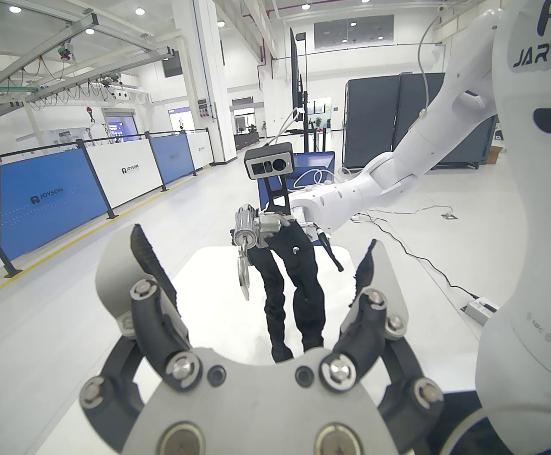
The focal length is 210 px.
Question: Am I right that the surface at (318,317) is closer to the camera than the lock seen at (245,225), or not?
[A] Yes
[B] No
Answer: B

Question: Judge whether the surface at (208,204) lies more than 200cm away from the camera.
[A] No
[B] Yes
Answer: B

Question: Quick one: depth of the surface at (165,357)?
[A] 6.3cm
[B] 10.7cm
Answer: A

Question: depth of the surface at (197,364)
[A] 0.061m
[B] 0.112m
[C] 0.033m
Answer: A

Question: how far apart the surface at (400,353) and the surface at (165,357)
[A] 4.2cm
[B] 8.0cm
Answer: B

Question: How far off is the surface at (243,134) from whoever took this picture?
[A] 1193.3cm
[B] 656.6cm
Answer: B

